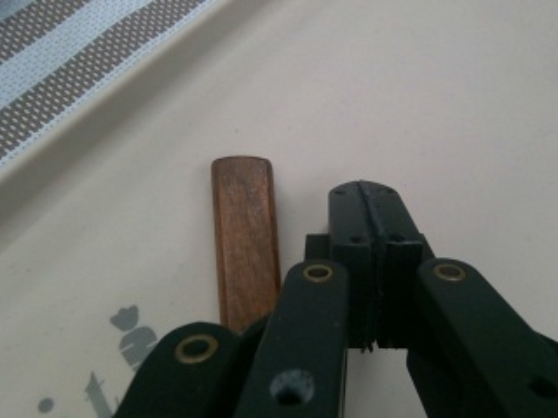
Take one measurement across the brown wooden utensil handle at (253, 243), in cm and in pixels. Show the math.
True size ~ 1.5 cm
Endpoints: (217, 245), (276, 242)
Size in the image = sqrt((276 - 217)**2 + (245 - 242)**2) = 59 px
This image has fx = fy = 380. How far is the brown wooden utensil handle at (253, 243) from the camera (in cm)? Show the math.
Distance = focal length * true size / size in the image = 380 * 1.5 / 59 = 9.7 cm
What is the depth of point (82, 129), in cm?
9.7
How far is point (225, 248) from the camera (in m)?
0.095
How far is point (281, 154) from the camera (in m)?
0.116
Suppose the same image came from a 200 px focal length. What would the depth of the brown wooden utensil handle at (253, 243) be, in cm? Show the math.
Distance = focal length * true size / size in the image = 200 * 1.5 / 59 = 5.1 cm
